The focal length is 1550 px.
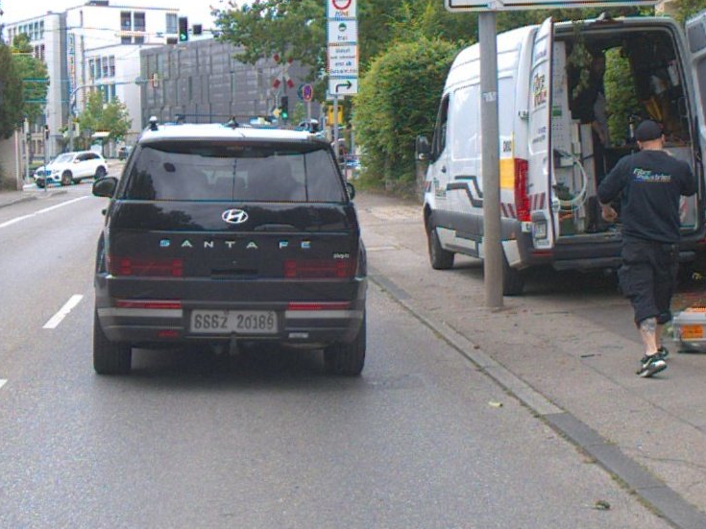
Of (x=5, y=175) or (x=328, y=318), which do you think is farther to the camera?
(x=5, y=175)

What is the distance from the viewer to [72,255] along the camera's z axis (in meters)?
22.2

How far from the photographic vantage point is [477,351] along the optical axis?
1208 cm

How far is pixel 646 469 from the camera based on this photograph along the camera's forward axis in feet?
25.1

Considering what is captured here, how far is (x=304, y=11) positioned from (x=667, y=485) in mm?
41729

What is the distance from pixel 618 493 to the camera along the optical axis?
7.34 meters

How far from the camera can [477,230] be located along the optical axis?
675 inches

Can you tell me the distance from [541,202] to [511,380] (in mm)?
4049

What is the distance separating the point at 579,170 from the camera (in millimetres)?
15343

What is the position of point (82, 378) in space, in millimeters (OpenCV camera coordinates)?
(-1875, 753, 10716)

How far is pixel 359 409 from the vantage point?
31.4 feet

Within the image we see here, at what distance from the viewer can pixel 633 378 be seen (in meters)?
10.4

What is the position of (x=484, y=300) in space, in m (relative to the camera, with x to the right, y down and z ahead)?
(1.30, 0.33, 15.59)

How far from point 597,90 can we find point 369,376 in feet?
20.4

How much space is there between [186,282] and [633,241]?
120 inches

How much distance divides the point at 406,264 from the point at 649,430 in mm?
12039

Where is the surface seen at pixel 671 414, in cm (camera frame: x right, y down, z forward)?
(183, 81, 914)

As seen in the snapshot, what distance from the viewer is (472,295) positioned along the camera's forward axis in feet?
52.6

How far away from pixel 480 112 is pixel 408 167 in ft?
84.7
